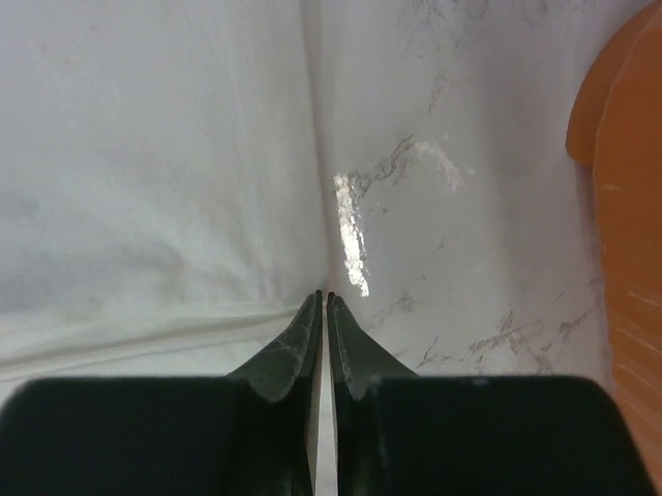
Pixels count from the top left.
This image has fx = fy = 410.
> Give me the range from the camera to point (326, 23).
I'd say 13.8 cm.
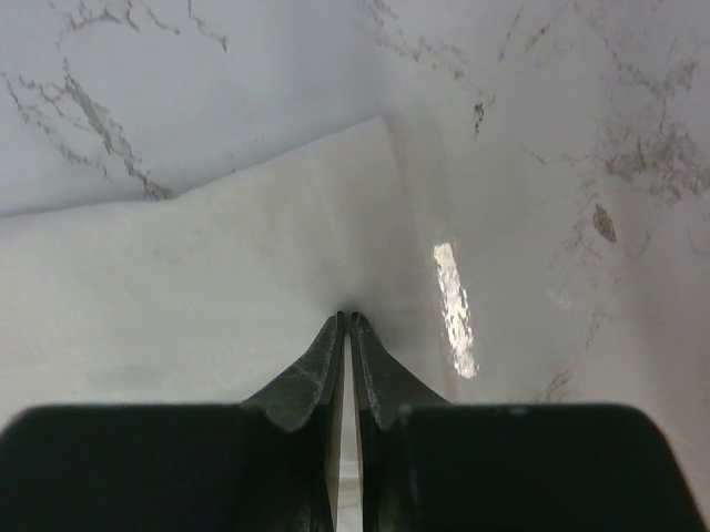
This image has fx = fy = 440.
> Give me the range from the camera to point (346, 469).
I'd say 16.6 cm.
